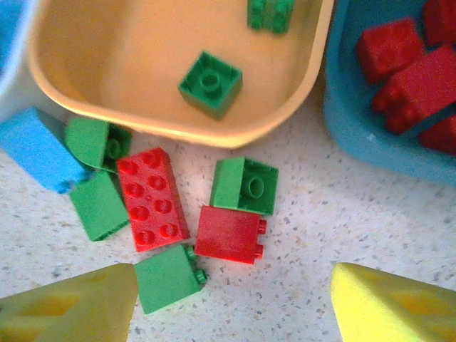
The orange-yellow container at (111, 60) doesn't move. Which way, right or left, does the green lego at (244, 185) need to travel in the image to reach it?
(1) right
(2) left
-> 2
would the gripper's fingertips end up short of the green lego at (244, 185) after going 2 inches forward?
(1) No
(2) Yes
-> 2
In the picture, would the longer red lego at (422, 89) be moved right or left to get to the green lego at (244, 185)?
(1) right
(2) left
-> 2
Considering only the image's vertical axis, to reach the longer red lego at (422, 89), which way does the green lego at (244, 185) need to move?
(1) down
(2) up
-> 2
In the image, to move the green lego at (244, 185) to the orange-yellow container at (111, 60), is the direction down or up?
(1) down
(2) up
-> 2
